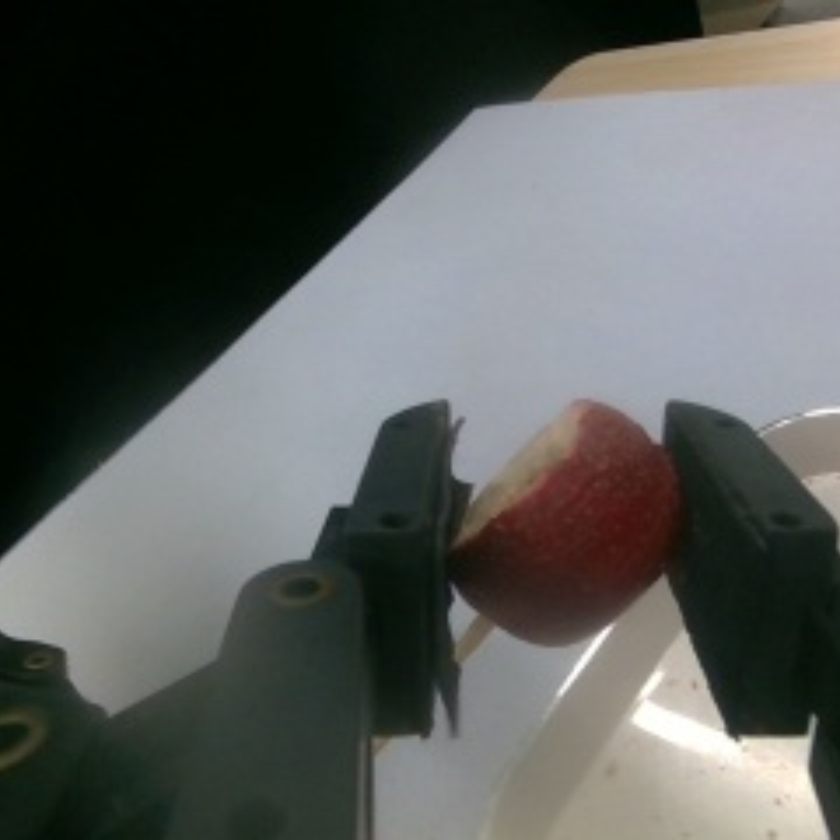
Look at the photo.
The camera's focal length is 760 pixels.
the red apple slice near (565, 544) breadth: 1.1 inches
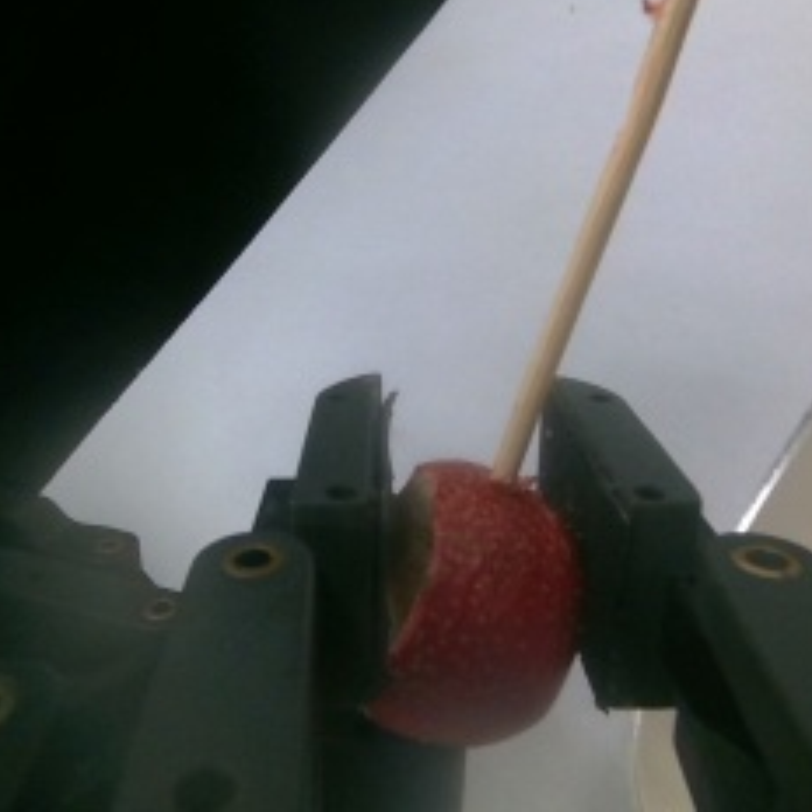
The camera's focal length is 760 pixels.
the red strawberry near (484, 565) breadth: 0.8 inches
